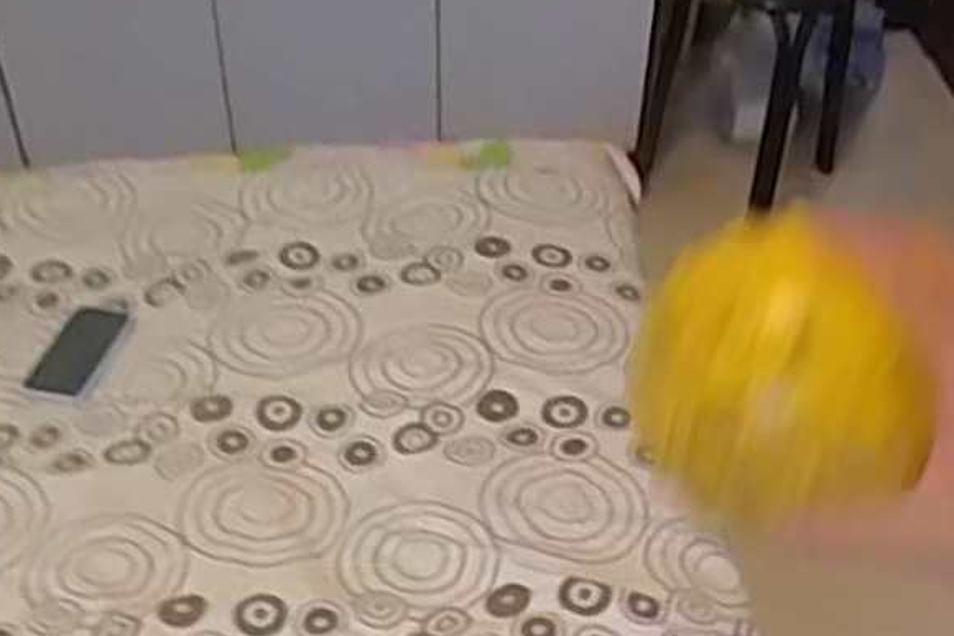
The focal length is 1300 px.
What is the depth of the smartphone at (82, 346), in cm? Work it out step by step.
Edge pixels: (105, 308), (47, 393)
True span parallel to the image plane: about 11.7 cm
Span in the image = sqrt((105 - 47)^2 + (393 - 308)^2) = 103 px
Depth = focal length * true span / span in the image = 1300 * 11.7 / 103 = 147.7 cm
